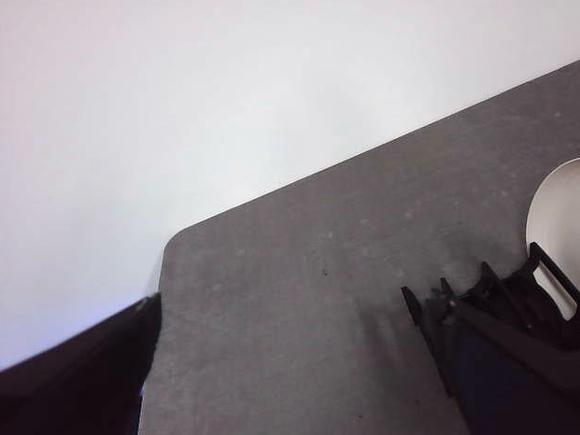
Is the cream-white plate @ 558,208 further back in the scene than the surface at 125,252? No
Which is the far one, the surface at 47,80 or the surface at 1,407? The surface at 47,80
Give the depth of the surface at 101,77 relative to the camera. Use metres. 0.755 m
Could you estimate how far the surface at 16,347 is from the camera, in metres? 1.122 m
Checking: how far is the surface at 513,397 from my camera right now, in metres? 0.090 m
Camera-to-surface at 319,165 range, in metres? 0.932 m
If I drew a straight line from the surface at 513,397 to the surface at 1,407, how long would it be, in metres? 0.097 m
